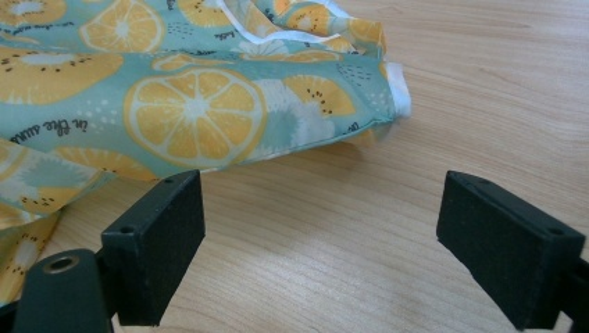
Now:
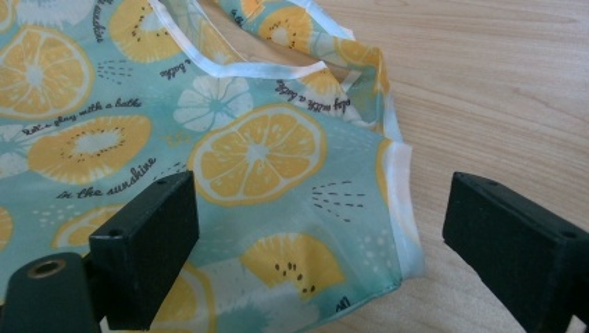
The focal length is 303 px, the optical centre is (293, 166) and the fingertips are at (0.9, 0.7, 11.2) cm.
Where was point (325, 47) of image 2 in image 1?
[340, 27]
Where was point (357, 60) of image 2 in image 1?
[363, 35]
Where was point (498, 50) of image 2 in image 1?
[470, 44]
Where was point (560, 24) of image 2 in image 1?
[517, 28]
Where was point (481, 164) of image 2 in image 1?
[453, 116]
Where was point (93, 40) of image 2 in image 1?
[166, 8]
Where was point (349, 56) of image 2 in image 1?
[357, 31]
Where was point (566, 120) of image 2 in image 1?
[517, 89]
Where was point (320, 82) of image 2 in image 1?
[336, 44]
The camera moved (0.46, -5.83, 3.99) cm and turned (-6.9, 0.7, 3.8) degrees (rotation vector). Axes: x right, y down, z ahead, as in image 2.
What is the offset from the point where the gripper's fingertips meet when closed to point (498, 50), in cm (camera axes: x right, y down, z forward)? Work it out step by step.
Same point in image 1: (470, 44)
Lens distortion: small
Corrected for the turn = (470, 44) rotated by (6.9, -0.7, -3.8) degrees = (466, -12)
Disparity in y = -12 - 50 = -62 px
Pixels from centre = -12 - 166 = -178 px
Depth = (focal length × move down - pixels from centre × move ahead) / disparity = (303 × (-5.83) - (-178) × 3.99) / (-62) = (-1766.49 - (-710.22)) / (-62) = -1056.27 / (-62) = 17.0 cm
Right of the camera = (x - centre x) × depth / focal length = (498 - 293) × 17.0 / 303 = 11.5 cm
Down from the camera = (y - centre y) × depth / focal length = (50 - 166) × 17.0 / 303 = -6.5 cm
Offset = (right, down, depth) - fingertips = (11.5, -6.5, 17.0) - (0.9, 0.7, 11.2) = (10.6, -7.2, 5.8) cm
Between the fingers? no
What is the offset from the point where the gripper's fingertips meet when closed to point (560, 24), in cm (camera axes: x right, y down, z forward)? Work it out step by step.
Same point in image 1: (517, 28)
Lens distortion: small
Corrected for the turn = (517, 28) rotated by (6.9, -0.7, -3.8) degrees = (515, -33)
Disparity in y = -33 - 24 = -57 px
Pixels from centre = -33 - 166 = -199 px
Depth = (focal length × move down - pixels from centre × move ahead) / disparity = (303 × (-5.83) - (-199) × 3.99) / (-57) = (-1766.49 - (-794.01)) / (-57) = -972.48 / (-57) = 17.1 cm
Right of the camera ≈ 15.2 cm
Down from the camera ≈ -8.1 cm
Offset = (right, down, depth) - fingertips = (15.2, -8.1, 17.1) - (0.9, 0.7, 11.2) = (14.3, -8.8, 5.9) cm
Between the fingers? no
